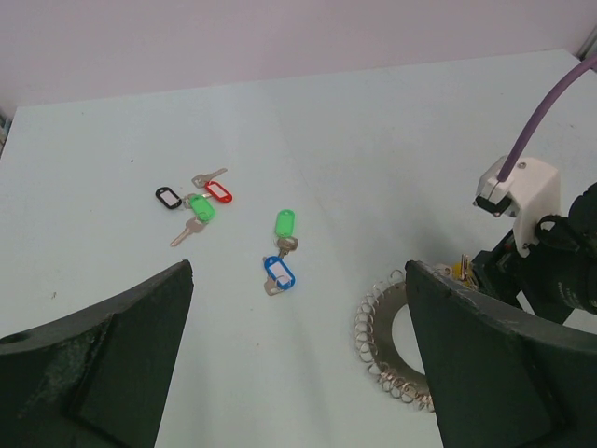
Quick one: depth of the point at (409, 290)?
The point at (409, 290) sits about 14.6 cm away.
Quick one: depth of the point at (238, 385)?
The point at (238, 385) sits about 36.5 cm away.
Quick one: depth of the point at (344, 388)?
The point at (344, 388) sits about 36.7 cm away.
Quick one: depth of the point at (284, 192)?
The point at (284, 192) sits about 52.0 cm away.
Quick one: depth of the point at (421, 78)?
The point at (421, 78) sits about 70.2 cm away.
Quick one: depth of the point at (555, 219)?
The point at (555, 219) sits about 28.4 cm away.
